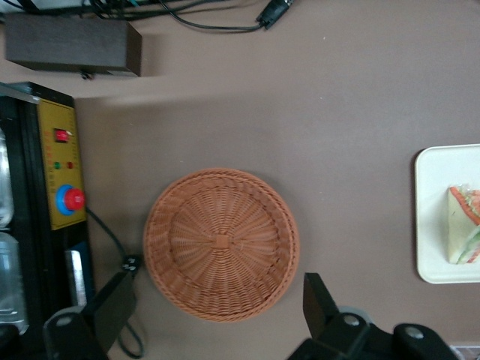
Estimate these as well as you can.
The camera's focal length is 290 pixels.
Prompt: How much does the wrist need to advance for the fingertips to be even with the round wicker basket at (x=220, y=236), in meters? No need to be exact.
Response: 0.40 m

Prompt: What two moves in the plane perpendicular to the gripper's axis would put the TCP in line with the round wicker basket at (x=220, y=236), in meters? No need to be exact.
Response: left 0.03 m / down 0.12 m

